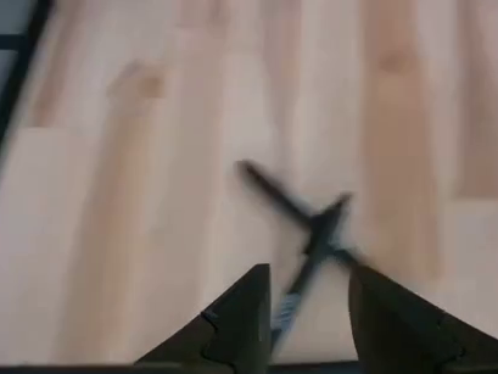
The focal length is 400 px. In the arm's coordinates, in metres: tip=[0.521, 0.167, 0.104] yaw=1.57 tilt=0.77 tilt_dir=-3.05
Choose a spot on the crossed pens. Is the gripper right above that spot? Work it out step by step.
Crossed pens: at (319, 232)
Spot straight below the gripper: (316, 331)
Gap right in the picture ≈ 0.003 m
Gap up in the picture ≈ 0.051 m
Picture right, in the arm's axes = (cos(yaw), sin(yaw)) = (cos(1.57), sin(1.57)) = (0.001, 1.000)
Picture up, in the arm's axes = (-sin(yaw), cos(yaw)) = (-1.000, 0.001)
Move = gap right · picture right + gap up · picture up = 0.003 · (0.001, 1.000) + 0.051 · (-1.000, 0.001) = (-0.051, 0.003) m
Target = tip + move = (0.521, 0.167) + (-0.051, 0.003) = (0.470, 0.170) m
Distance to move = √((-0.051)² + 0.003²) = 0.051 m
Lined up (within 0.02 m)? 0.051 ≥ 0.02, so no
